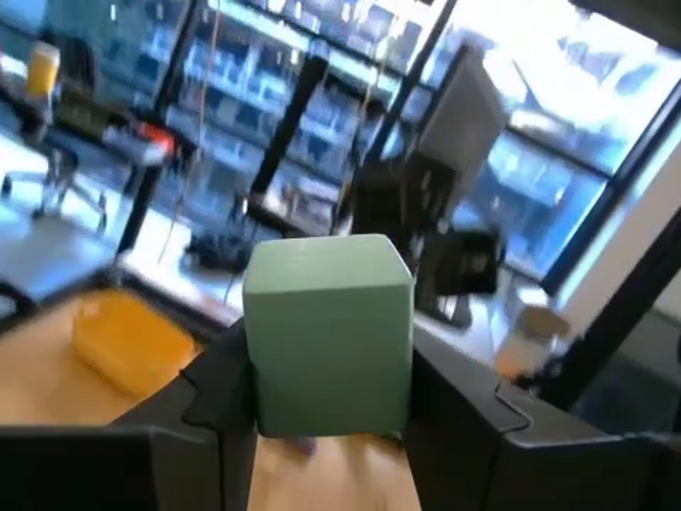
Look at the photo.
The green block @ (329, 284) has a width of 28 mm.
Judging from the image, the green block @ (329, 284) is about 40 mm long.
